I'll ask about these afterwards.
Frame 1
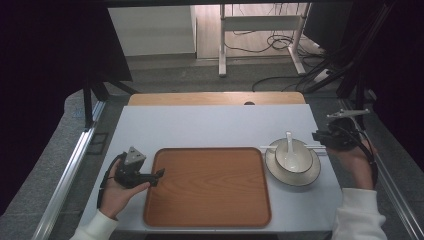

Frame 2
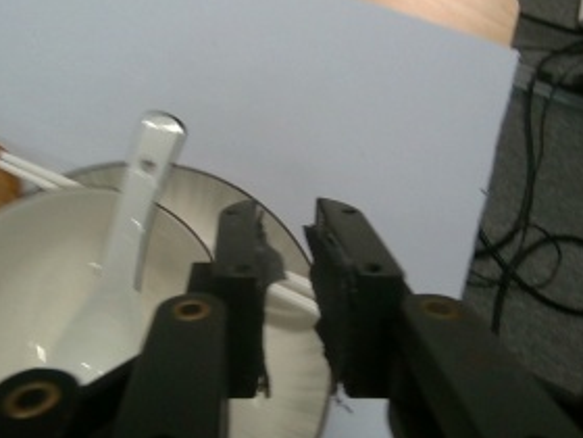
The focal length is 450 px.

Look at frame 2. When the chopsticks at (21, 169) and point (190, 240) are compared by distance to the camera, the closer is point (190, 240).
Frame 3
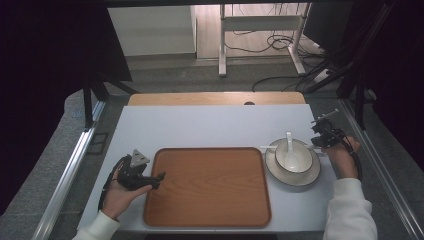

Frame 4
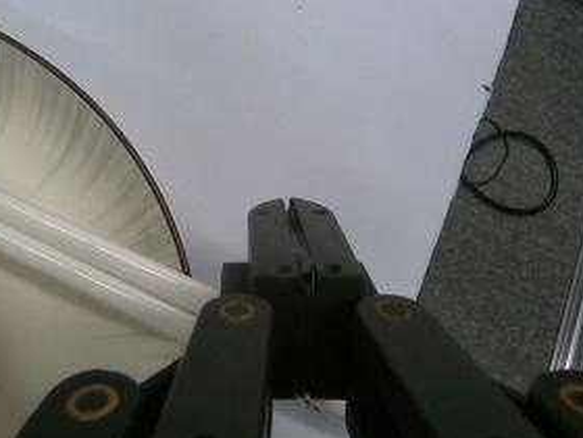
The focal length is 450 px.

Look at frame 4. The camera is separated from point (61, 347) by 4.6 inches.
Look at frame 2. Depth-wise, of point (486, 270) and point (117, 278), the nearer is point (117, 278).
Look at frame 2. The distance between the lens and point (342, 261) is 3.3 inches.
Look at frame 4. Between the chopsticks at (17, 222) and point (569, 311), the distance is 42.1 inches.
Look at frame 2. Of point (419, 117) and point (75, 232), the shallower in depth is point (75, 232).
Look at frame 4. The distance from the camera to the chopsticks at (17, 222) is 4.5 inches.
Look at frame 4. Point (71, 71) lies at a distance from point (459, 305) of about 34.7 inches.
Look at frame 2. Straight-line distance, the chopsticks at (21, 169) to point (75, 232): 3.2 inches.
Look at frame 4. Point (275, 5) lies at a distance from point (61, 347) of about 5.1 inches.
